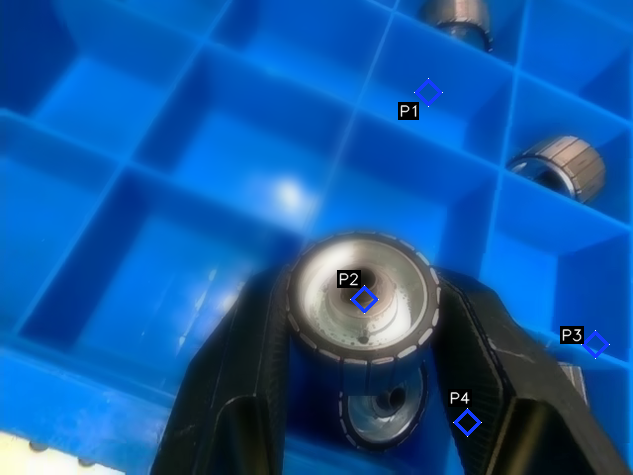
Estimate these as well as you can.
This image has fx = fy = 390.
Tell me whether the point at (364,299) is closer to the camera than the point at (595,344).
yes
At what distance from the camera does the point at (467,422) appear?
7.0 cm
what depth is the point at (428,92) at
17.7 cm
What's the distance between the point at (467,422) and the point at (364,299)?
2.9 cm
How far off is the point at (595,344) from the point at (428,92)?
12.1 cm
